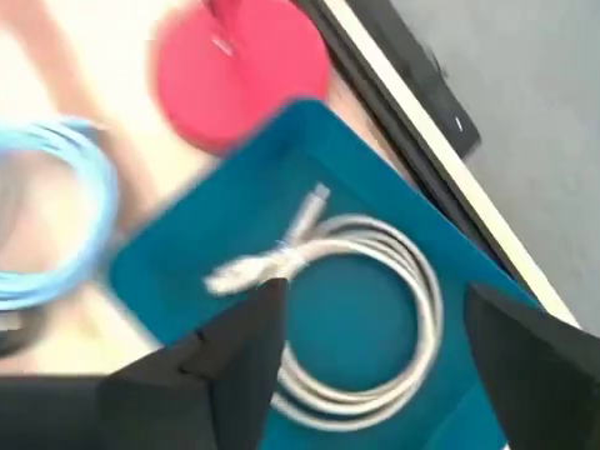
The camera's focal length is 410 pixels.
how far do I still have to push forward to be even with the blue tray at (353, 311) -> 17.9 centimeters.
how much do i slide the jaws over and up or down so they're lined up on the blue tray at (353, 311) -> Left 0.0 centimeters, down 11.9 centimeters.
